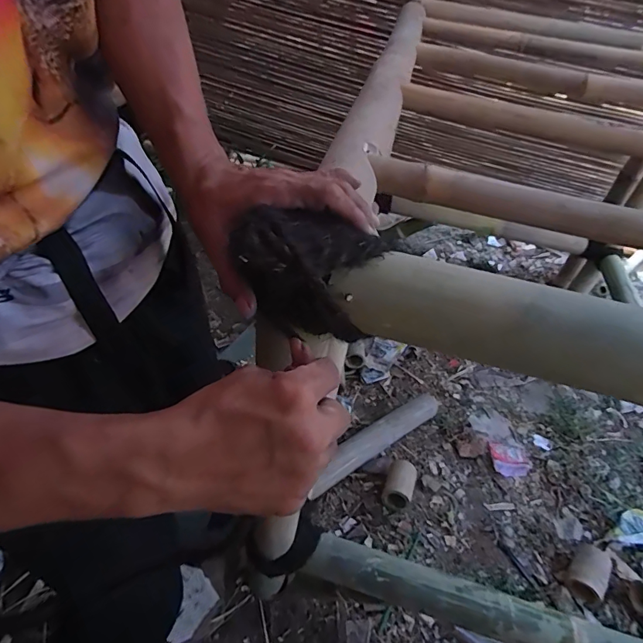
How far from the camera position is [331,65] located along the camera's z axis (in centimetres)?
163.0

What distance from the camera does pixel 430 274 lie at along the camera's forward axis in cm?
31.6

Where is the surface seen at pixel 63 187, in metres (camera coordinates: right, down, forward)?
(-0.193, -0.100, 0.327)

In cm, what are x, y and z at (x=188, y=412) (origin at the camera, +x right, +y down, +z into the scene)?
(-7.4, 5.1, 24.3)

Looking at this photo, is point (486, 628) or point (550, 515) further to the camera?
point (550, 515)

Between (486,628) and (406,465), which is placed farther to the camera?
(406,465)

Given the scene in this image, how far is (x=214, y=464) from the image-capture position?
23.5 centimetres

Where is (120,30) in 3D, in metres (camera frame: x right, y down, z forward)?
(-0.141, -0.204, 0.307)

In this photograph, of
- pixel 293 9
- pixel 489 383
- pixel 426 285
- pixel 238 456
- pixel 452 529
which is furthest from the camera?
pixel 293 9

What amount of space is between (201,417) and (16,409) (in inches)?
3.80

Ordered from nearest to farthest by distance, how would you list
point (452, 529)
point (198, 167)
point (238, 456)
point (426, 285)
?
point (238, 456) < point (426, 285) < point (198, 167) < point (452, 529)

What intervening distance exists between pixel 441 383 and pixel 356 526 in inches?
21.12

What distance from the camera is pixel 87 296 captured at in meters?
0.36

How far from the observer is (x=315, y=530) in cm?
76.3

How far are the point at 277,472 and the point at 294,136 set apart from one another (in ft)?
5.56

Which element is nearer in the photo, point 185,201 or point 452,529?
point 185,201

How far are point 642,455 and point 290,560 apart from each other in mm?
1096

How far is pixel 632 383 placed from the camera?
296 mm

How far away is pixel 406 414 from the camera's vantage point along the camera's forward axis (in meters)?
1.20

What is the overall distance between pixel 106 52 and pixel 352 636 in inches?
39.36

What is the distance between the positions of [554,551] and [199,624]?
0.81 meters

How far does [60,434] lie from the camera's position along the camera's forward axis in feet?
0.72

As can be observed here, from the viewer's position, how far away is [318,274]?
29.5 cm
